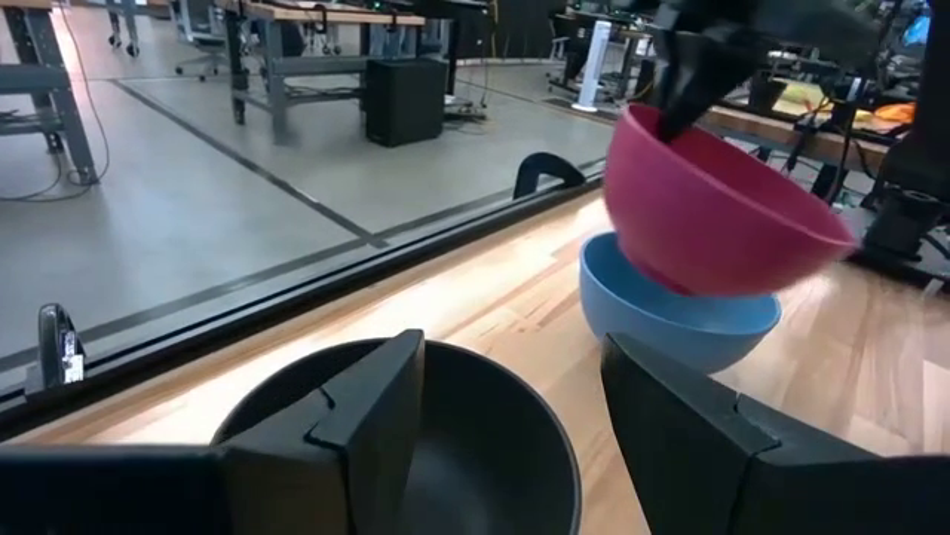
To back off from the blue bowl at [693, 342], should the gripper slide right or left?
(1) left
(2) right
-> 1
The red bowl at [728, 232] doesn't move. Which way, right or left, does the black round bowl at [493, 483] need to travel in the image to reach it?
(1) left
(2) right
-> 2
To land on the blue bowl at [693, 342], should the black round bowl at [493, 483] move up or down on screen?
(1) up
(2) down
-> 1
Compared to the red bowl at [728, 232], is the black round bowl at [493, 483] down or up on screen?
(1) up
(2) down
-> 2
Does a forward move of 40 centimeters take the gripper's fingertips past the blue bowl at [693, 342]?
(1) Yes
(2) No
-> 1
